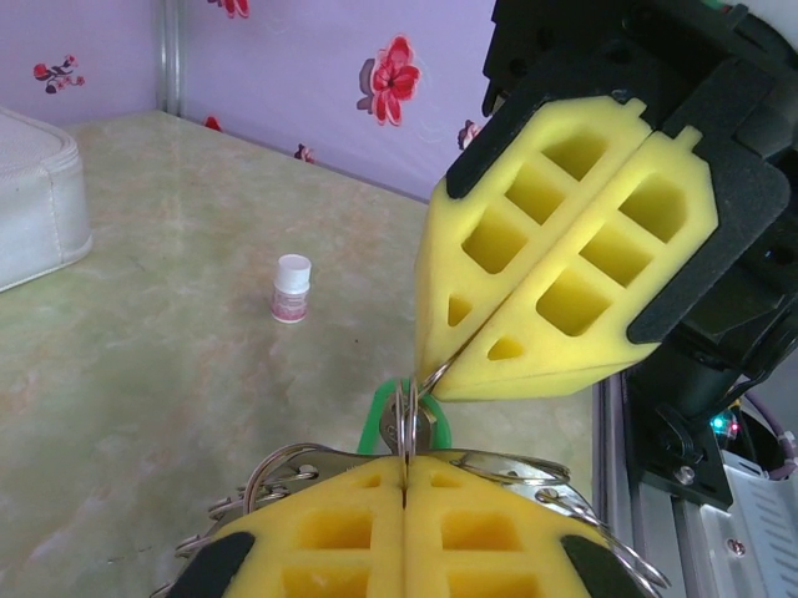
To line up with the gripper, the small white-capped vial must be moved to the right in this image.
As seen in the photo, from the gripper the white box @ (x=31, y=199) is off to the left.
